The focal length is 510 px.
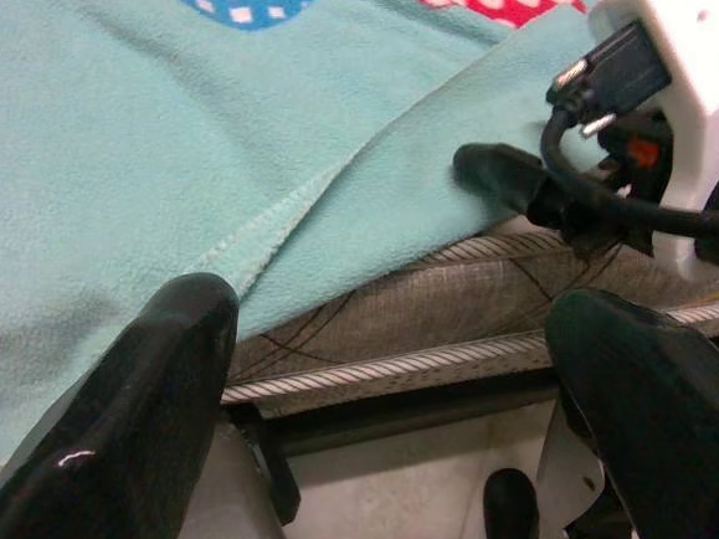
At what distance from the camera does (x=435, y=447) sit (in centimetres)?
63.9

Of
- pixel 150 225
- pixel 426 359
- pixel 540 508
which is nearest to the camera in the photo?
pixel 150 225

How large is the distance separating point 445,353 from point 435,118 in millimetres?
129

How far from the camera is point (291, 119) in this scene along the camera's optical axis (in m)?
0.254

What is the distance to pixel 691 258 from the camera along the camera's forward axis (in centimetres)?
15.6

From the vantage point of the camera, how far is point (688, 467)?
6.4cm

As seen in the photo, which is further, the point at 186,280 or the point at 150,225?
the point at 150,225

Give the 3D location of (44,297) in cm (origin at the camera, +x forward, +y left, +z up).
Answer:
(20.1, 12.6, -1.1)

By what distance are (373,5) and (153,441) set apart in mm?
299

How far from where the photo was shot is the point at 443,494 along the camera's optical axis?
0.621m

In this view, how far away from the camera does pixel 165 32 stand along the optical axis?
10.40 inches

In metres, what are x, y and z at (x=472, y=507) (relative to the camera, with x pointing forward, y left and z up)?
(0.622, -0.140, -0.295)

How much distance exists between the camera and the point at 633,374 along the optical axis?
2.94 inches

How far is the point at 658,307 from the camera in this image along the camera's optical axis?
0.308 meters

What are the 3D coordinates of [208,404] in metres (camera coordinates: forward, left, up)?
(0.084, 0.025, -0.023)

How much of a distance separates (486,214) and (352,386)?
0.129m

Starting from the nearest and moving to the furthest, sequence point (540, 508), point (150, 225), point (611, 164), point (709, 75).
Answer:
1. point (709, 75)
2. point (611, 164)
3. point (150, 225)
4. point (540, 508)

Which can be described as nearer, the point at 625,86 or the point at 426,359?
the point at 625,86

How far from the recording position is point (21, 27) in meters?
0.252

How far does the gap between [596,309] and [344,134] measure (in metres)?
0.192

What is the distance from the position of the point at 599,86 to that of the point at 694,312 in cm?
24.8

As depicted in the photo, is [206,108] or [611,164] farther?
[206,108]

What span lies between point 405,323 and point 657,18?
0.552ft
